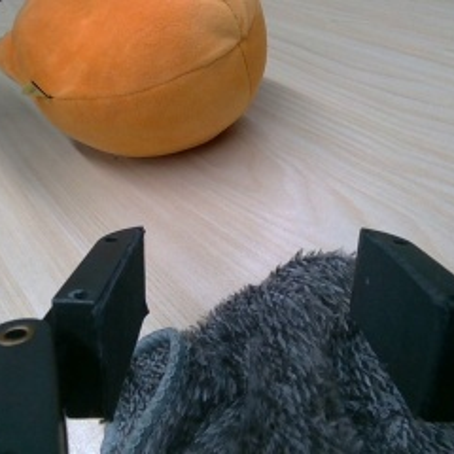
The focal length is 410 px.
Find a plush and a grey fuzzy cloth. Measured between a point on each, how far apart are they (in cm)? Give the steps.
Plush: pixel (135, 70), depth ≈ 19.3 cm
Grey fuzzy cloth: pixel (267, 347), depth ≈ 12.7 cm
Gap across the image ≈ 12.3 cm
Depth gap = 19.3 − 12.7 = 6.6 cm
Straight-line distance = √(gap across the image² + depth gap²) = √(12.3² + 6.6²) = 14.0 cm
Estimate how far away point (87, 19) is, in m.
0.20
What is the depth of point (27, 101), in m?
0.33
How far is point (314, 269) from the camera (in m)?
0.14
